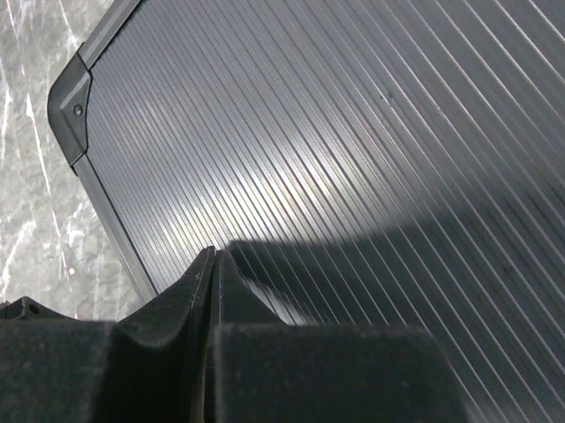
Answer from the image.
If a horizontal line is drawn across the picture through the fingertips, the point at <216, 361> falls below it.
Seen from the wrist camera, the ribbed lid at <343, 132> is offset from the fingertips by 4.2 cm to the right.
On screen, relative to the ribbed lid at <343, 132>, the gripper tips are lower.
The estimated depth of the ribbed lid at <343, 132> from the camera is 12.2 cm.
